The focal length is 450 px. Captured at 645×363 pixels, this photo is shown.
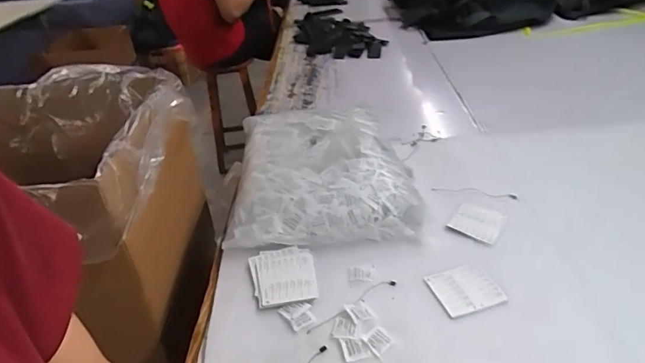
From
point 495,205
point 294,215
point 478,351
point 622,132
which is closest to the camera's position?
point 478,351

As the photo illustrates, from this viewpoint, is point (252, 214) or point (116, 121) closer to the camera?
point (252, 214)

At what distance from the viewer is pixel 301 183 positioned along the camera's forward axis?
0.862 m

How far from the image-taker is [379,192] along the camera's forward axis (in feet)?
2.740

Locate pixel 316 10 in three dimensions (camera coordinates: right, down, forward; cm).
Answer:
(-3.4, -102.1, 271.3)

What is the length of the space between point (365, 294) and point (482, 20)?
1890 mm

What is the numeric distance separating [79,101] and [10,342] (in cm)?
102.6

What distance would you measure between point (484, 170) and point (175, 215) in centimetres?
90.8

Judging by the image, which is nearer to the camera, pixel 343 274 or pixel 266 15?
pixel 343 274

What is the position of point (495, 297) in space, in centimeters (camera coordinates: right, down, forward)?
(27.3, 18.4, 71.6)

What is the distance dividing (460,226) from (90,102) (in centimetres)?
90.4

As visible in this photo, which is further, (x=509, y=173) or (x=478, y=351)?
(x=509, y=173)

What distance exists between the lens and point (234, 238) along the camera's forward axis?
80.9 centimetres

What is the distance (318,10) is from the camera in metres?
2.711

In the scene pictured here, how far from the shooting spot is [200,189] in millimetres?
1397

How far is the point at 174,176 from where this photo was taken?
54.16 inches

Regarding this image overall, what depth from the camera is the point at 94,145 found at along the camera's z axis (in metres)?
1.103

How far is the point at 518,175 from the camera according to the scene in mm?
1109

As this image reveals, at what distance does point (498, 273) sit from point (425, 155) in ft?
1.501

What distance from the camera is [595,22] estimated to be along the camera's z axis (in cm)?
239.2

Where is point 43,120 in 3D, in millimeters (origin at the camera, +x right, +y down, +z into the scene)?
(-679, -147, 1104)

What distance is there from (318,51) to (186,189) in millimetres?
858

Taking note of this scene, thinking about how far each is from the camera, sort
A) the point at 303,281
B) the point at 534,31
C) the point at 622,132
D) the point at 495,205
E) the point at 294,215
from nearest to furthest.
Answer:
the point at 303,281
the point at 294,215
the point at 495,205
the point at 622,132
the point at 534,31
